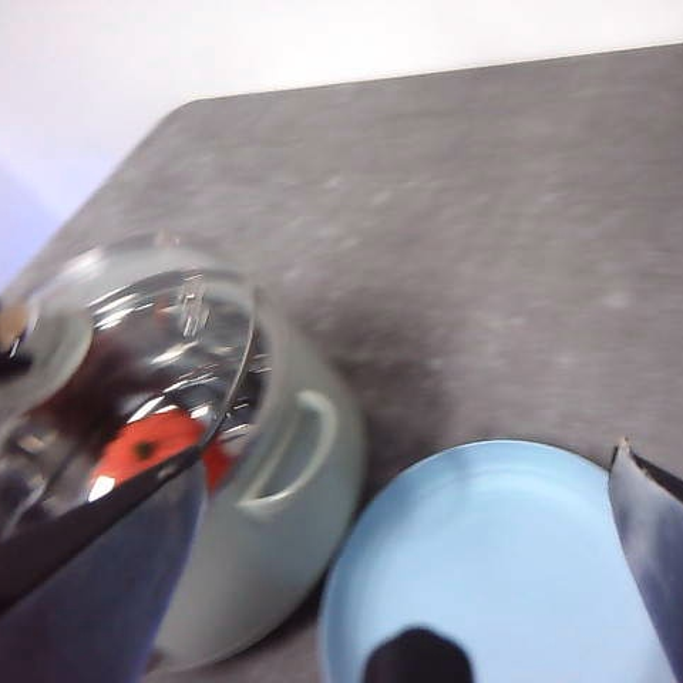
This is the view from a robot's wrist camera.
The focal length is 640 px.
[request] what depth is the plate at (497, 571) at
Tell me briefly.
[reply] Its depth is about 379 mm.
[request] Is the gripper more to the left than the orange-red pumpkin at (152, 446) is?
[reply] no
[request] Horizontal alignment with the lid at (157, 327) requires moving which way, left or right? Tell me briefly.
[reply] Going by the photo, left.
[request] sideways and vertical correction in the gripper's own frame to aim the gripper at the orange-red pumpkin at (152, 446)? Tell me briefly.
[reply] It's 159 mm left and 135 mm down.
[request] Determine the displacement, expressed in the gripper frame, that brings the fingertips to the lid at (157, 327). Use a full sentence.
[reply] Move the gripper 175 mm left, 83 mm down and 308 mm forward.
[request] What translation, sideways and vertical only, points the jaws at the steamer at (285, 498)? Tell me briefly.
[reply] That's 61 mm left and 117 mm down.
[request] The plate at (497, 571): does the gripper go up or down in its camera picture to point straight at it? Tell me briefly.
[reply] The answer is down.
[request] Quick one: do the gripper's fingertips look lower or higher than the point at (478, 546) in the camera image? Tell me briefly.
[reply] In the camera image, the gripper's fingertips appear higher than the point at (478, 546).
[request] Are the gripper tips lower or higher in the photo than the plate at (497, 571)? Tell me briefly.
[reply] In the photo, the gripper tips appear higher than the plate at (497, 571).
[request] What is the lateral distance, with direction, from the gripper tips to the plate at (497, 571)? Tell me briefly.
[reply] My estimate is 53 mm right.
